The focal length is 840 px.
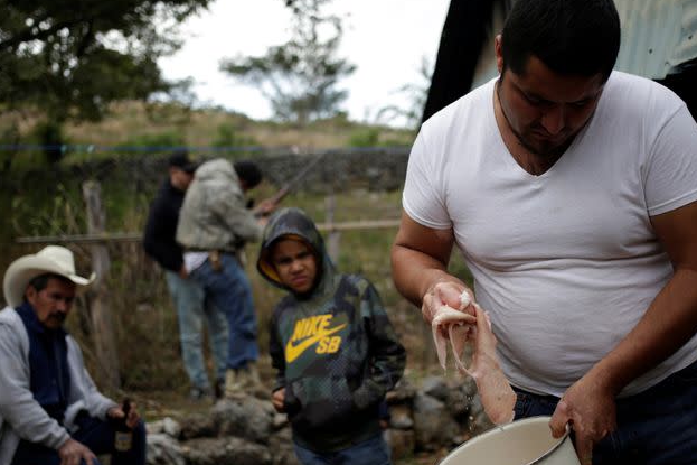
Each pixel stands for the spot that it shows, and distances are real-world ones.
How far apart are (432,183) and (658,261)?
575 millimetres

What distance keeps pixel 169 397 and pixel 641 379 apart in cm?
655

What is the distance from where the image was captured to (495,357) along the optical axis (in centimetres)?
193

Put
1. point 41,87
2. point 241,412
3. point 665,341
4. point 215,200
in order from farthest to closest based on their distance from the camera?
point 41,87 > point 215,200 > point 241,412 > point 665,341

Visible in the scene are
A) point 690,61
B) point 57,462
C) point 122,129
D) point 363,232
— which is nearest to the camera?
point 690,61

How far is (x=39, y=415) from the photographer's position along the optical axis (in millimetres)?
4030

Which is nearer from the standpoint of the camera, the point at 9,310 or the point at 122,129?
the point at 9,310

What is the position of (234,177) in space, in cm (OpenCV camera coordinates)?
(-103, -50, 763)

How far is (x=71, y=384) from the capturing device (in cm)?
459

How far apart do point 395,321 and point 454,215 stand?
28.5ft

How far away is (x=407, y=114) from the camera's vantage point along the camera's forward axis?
12501mm

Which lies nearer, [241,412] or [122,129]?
[241,412]

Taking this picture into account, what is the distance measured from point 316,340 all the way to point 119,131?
24.1 metres

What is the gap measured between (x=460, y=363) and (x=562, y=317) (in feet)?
0.90

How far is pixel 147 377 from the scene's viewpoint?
828cm

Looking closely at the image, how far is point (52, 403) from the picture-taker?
4.28m

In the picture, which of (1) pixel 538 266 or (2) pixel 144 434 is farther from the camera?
(2) pixel 144 434

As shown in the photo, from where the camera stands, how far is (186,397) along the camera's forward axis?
8.01 metres

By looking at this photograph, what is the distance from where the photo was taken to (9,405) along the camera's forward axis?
400 cm

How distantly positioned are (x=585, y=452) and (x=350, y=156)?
16.0 m

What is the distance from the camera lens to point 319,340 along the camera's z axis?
3.59m

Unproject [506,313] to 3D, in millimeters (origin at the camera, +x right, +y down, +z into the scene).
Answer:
(395, 202, 2094)

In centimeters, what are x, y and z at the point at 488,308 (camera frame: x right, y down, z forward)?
(36, 20, 218)
